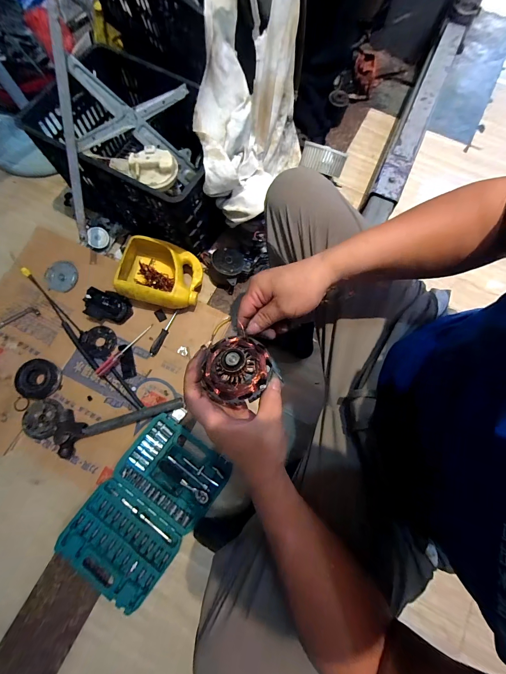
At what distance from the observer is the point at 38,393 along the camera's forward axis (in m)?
0.795

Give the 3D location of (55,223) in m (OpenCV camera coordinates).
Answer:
(-0.690, -0.396, 0.985)

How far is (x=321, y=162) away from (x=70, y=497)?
1.214 m

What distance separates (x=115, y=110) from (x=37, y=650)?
1.326 m

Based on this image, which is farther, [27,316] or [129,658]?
[27,316]

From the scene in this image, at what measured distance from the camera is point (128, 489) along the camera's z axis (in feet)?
2.364

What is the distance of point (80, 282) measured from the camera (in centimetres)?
87.8

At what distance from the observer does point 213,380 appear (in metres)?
0.305

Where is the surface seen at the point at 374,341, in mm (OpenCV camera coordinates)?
(191, 6, 444)

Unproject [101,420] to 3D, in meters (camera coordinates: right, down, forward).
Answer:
(-0.421, 0.232, 0.785)

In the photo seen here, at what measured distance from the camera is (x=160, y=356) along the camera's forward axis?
2.705 ft

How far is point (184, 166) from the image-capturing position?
32.22 inches

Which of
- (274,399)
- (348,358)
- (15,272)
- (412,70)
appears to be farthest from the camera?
(412,70)

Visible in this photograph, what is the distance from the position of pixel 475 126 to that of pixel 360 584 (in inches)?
62.27

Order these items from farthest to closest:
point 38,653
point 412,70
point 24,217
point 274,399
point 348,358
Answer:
point 412,70 → point 24,217 → point 38,653 → point 348,358 → point 274,399

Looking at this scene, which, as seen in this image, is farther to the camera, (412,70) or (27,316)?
(412,70)

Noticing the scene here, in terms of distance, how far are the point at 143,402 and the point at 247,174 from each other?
68.4 cm

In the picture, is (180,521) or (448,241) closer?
(448,241)

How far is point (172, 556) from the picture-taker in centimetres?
70.1

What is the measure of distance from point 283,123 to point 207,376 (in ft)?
3.134

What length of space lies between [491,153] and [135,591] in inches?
72.60

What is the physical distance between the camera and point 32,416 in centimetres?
78.4

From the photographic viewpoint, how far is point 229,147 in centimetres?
69.7
